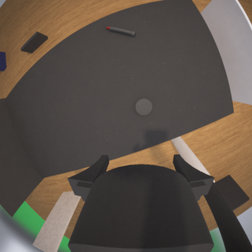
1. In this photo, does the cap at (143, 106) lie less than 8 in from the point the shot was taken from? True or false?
false
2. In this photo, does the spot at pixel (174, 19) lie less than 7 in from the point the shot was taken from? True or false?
false
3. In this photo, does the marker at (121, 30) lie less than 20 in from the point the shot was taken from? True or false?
true
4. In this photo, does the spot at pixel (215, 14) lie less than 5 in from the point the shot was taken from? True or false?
false
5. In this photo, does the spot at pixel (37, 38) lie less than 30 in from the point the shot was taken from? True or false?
false
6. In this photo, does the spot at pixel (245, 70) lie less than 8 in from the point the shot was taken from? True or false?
false
